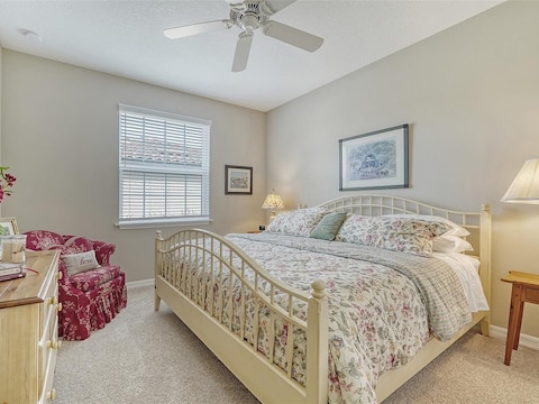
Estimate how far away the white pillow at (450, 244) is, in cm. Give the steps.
Edge pixels: (432, 245), (472, 246)
Actual size ≈ 33.3 cm
Size in pixels = √((472 − 432)² + (246 − 245)²) = 40 px
Focal length ≈ 270 px
Depth = focal length × actual size ÷ size in pixels = 270 × 33.3 ÷ 40 = 224.8 cm
